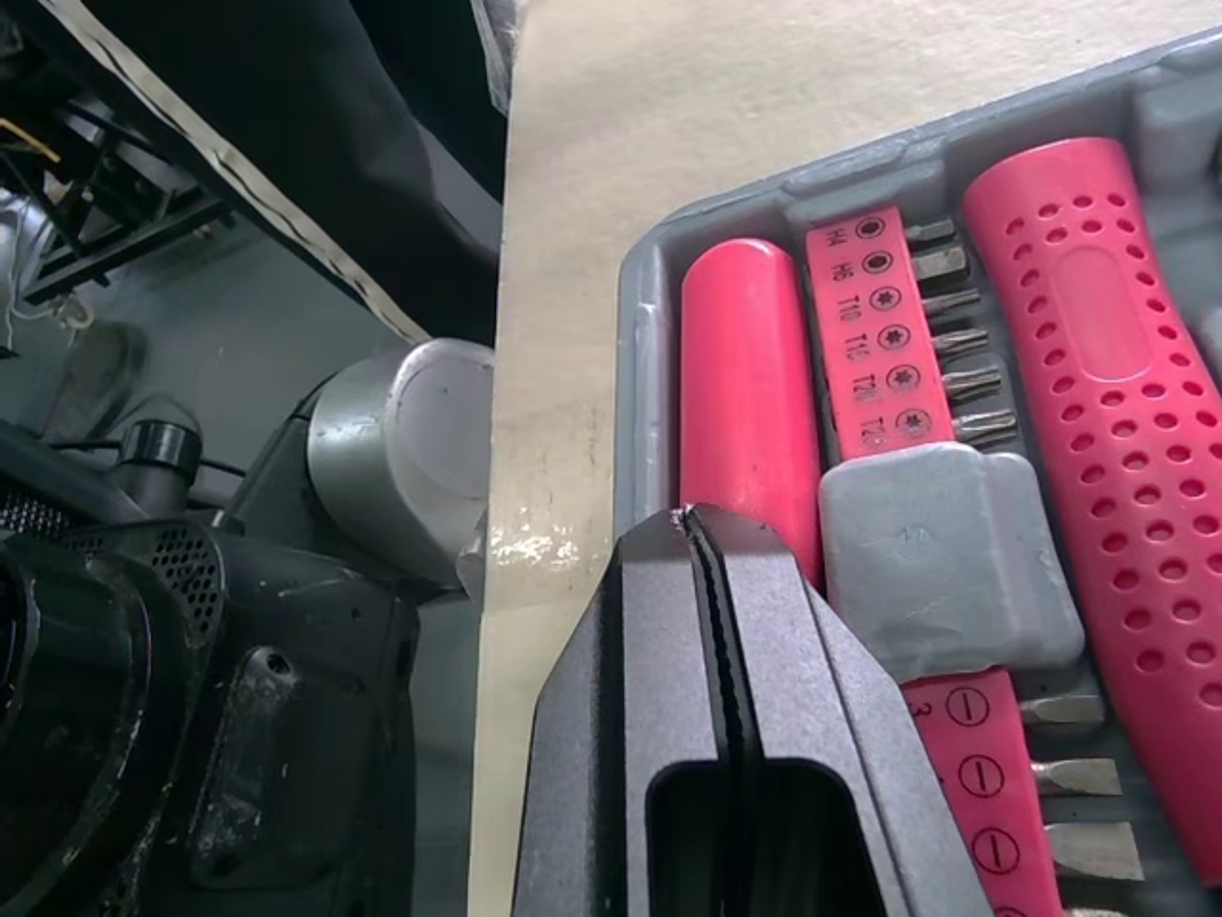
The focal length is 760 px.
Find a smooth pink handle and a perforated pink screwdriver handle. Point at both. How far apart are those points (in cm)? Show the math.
Smooth pink handle: pixel (749, 447), depth ≈ 11.3 cm
Perforated pink screwdriver handle: pixel (1121, 396), depth ≈ 9.6 cm
Gap across the image ≈ 4.6 cm
Depth gap = 11.3 - 9.6 = 1.7 cm
Total distance = √(gap across the image² + depth gap²) = √(4.6² + 1.7²) = 4.9 cm
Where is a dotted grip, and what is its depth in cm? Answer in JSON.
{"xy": [881, 363], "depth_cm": 11.4}
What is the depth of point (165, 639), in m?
0.200
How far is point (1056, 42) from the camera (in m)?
0.146
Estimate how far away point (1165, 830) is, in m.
0.081
